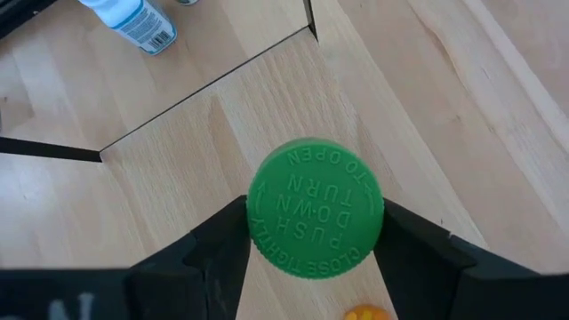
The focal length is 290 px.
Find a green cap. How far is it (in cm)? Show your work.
Pixel: (315, 199)
Opposite edges: (253, 178), (376, 240)
Span in the image = sqrt((376 - 253)^2 + (240 - 178)^2) = 138 px
Physical span: about 4.3 cm
Depth = focal length * physical span / span in the image = 290 * 4.3 / 138 = 9.0 cm
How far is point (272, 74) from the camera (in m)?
0.22
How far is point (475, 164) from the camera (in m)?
0.22
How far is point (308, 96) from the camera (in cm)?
20.9
